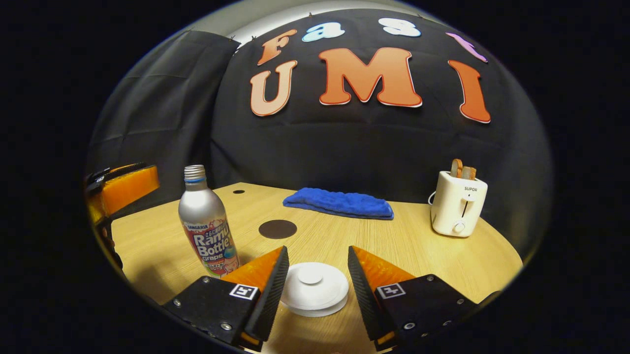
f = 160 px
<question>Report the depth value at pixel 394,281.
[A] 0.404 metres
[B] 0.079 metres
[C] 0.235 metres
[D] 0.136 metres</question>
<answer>[B] 0.079 metres</answer>
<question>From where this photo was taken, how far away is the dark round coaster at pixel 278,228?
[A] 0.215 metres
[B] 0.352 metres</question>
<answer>[B] 0.352 metres</answer>
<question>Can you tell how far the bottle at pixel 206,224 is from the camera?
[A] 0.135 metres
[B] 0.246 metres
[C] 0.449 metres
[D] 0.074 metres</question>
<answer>[A] 0.135 metres</answer>
